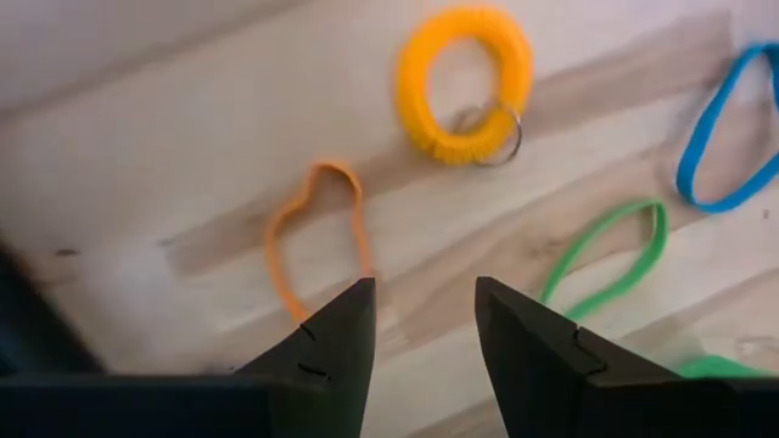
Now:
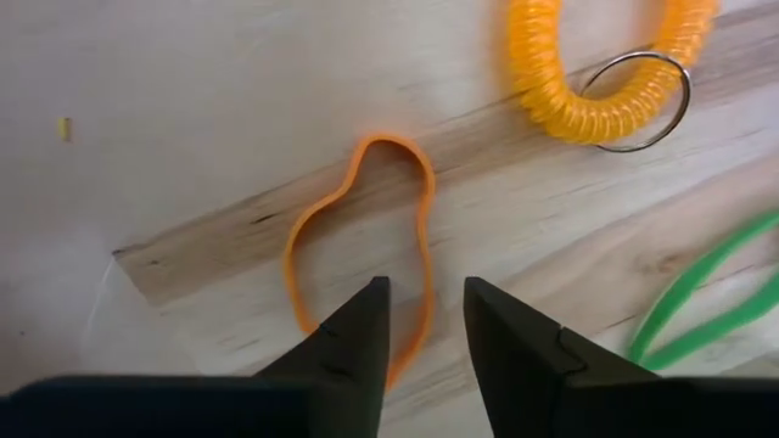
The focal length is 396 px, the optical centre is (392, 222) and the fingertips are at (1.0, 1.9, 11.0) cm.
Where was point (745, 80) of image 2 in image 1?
[575, 117]
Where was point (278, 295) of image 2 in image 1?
[264, 272]
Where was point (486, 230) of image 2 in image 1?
[405, 225]
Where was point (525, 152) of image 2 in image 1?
[425, 171]
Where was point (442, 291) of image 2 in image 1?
[379, 270]
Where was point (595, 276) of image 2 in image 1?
[496, 257]
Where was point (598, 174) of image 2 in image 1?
[482, 184]
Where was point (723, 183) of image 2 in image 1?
[578, 187]
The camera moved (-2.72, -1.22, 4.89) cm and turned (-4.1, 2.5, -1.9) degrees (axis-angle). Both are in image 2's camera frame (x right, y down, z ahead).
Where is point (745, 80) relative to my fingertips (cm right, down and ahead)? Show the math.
Same point in image 1: (575, 117)
Lens distortion: small
With the camera's turn undone = (575, 117) rotated by (4.1, -2.5, 1.9) degrees = (562, 94)
Shift in x = 562 − 745 = -183 px
Pixels from centre = 562 − 392 = 170 px
Depth = (focal length × move right − pixels from centre × move ahead) / shift = (396 × (-2.72) − 170 × 4.89) / (-183) = (-1077.12 − 831.3) / (-183) = -1908.42 / (-183) = 10.4 cm
Right of the camera = (x − centre x) × depth / focal length = (745 − 392) × 10.4 / 396 = 9.3 cm
Down from the camera = (y − centre y) × depth / focal length = (80 − 222) × 10.4 / 396 = -3.7 cm
Offset = (right, down, depth) − fingertips = (9.3, -3.7, 10.4) − (1.0, 1.9, 11.0) = (8.3, -5.6, -0.6) cm
If I closed now, would that point be between the fingertips? no
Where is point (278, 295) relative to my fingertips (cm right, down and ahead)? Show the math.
Same point in image 1: (264, 272)
Lens distortion: small
With the camera's turn undone = (264, 272) rotated by (4.1, -2.5, 1.9) degrees = (244, 239)
Shift in y = 239 − 295 = -56 px
Pixels from centre = 239 − 222 = 17 px
Depth = (focal length × move down − pixels from centre × move ahead) / shift = (396 × (-1.22) − 17 × 4.89) / (-56) = (-483.12 − 83.13) / (-56) = -566.25 / (-56) = 10.1 cm
Right of the camera = (x − centre x) × depth / focal length = (278 − 392) × 10.1 / 396 = -2.9 cm
Down from the camera = (y − centre y) × depth / focal length = (295 − 222) × 10.1 / 396 = 1.9 cm
Offset = (right, down, depth) − fingertips = (-2.9, 1.9, 10.1) − (1.0, 1.9, 11.0) = (-3.9, 0.0, -0.9) cm
If I closed now, would that point be between the fingertips? maybe
